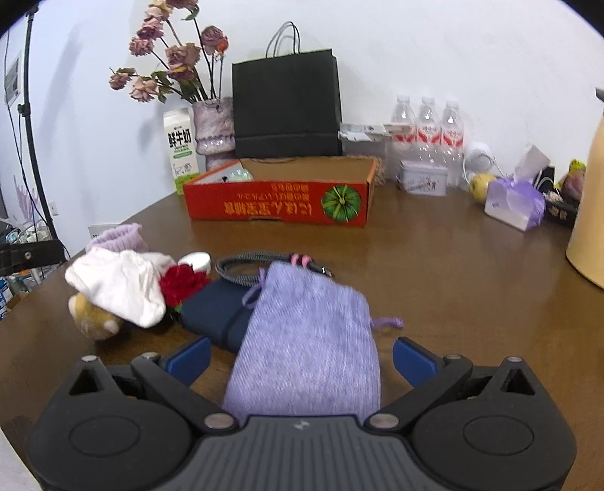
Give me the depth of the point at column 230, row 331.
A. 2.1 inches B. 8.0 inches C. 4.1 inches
B.
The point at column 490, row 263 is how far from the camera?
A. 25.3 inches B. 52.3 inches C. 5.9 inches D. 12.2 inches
D.
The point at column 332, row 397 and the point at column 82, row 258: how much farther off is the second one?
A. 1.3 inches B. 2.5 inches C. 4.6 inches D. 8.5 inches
B.
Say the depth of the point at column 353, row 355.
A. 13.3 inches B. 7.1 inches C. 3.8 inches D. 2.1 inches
B.
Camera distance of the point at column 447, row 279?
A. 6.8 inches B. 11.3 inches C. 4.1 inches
B.
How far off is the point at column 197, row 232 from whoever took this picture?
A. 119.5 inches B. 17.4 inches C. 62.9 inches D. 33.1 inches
B.
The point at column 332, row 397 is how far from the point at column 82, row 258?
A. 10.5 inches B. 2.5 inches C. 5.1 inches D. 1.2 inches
A.
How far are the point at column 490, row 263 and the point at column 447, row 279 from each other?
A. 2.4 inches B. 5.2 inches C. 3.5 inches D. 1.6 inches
C.
